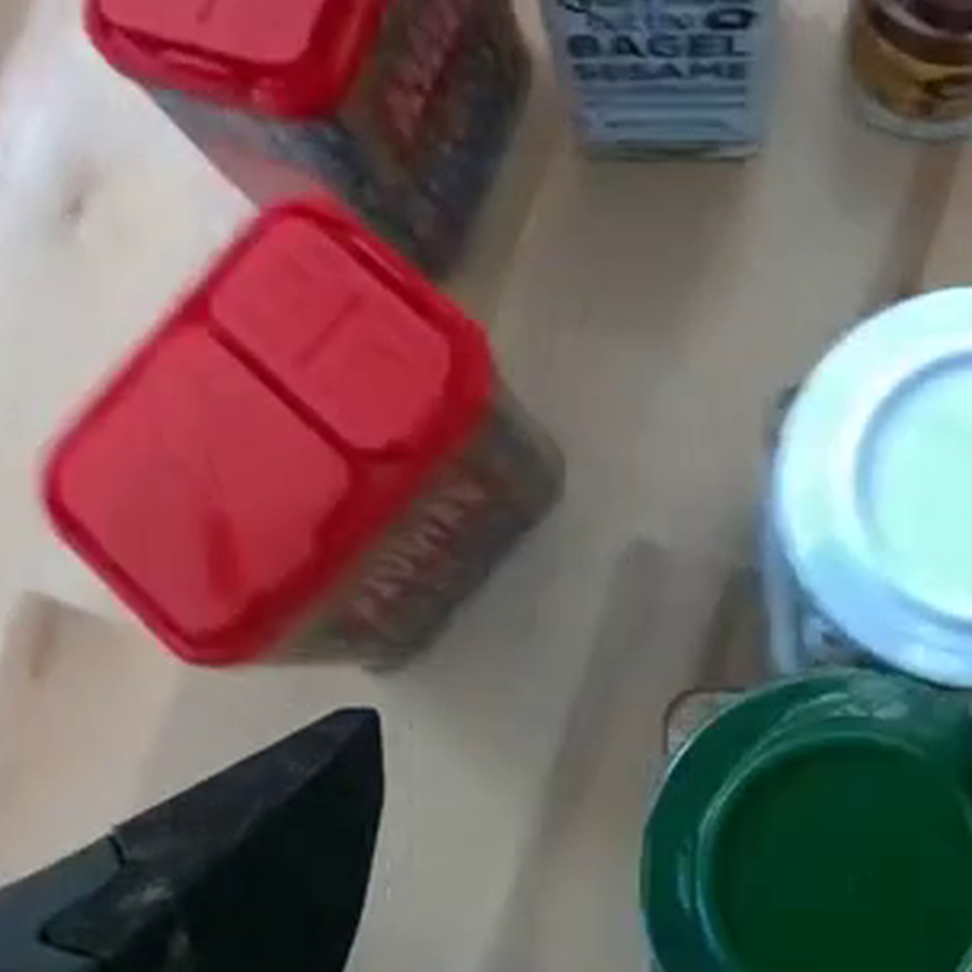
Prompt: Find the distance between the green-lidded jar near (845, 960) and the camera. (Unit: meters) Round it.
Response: Depth: 0.10 meters.

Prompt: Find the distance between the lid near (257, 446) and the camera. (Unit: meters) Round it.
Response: Depth: 0.14 meters.

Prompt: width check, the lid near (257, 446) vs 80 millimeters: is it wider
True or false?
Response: False

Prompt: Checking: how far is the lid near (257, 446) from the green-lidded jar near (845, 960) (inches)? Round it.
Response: About 4 inches, straight-line.

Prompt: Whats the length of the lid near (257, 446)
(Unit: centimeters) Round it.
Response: I'd guess 6 centimeters.

